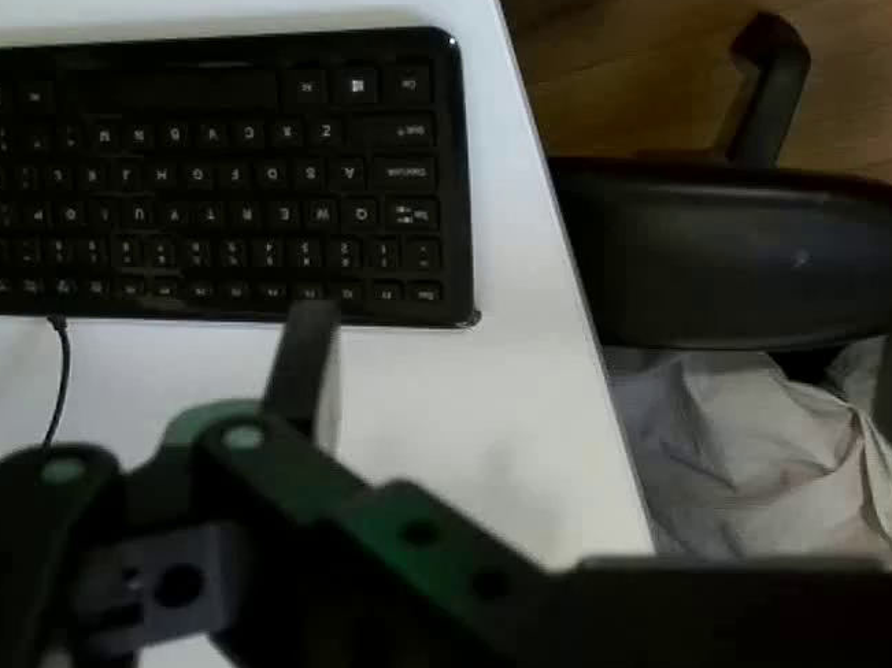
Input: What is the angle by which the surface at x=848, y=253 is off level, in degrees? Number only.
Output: 14
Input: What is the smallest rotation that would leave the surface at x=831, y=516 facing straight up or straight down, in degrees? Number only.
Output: 14
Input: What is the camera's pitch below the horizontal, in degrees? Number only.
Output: 64
